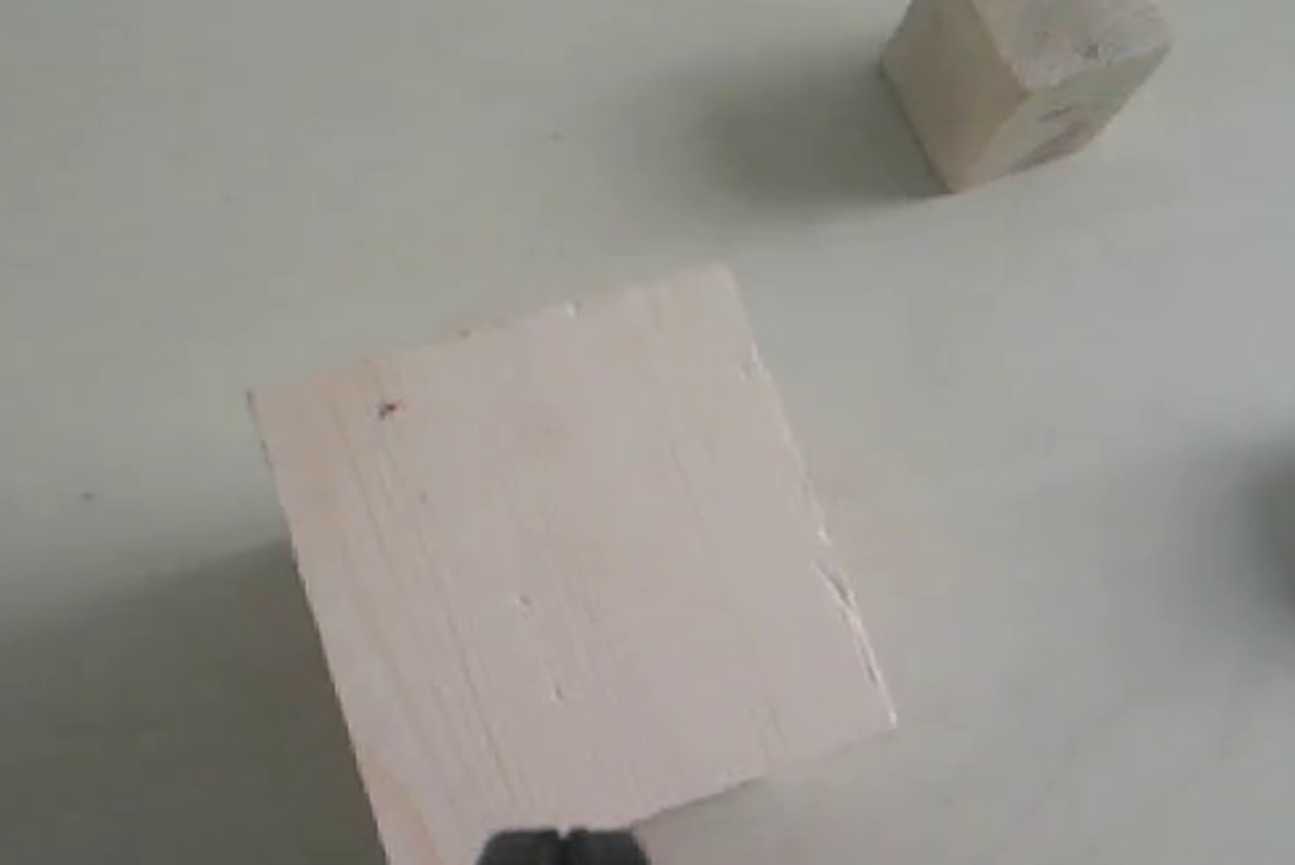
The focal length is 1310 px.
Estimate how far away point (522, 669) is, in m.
0.19
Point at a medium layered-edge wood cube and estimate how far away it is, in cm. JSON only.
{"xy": [575, 578], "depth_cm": 19.5}
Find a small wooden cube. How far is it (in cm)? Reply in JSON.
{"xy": [1006, 86], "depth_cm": 27.7}
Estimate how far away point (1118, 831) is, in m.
0.28
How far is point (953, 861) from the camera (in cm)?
27.2
